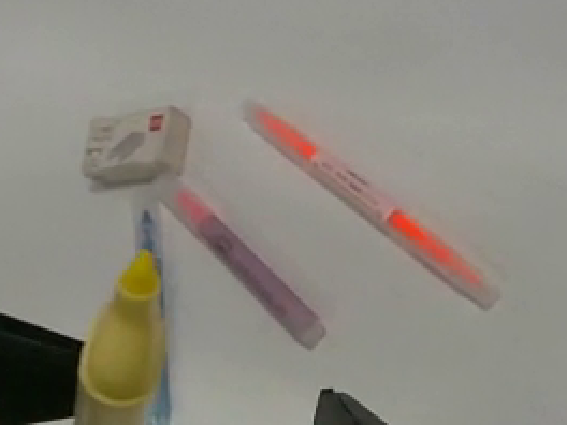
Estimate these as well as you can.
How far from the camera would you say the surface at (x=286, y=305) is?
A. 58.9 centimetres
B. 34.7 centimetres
B. 34.7 centimetres
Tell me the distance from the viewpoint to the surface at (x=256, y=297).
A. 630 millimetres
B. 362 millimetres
B. 362 millimetres
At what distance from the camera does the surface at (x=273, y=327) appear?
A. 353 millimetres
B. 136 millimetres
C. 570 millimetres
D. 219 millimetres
A. 353 millimetres
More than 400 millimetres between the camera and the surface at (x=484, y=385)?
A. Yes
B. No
B. No
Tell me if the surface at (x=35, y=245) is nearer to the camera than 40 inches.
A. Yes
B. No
A. Yes
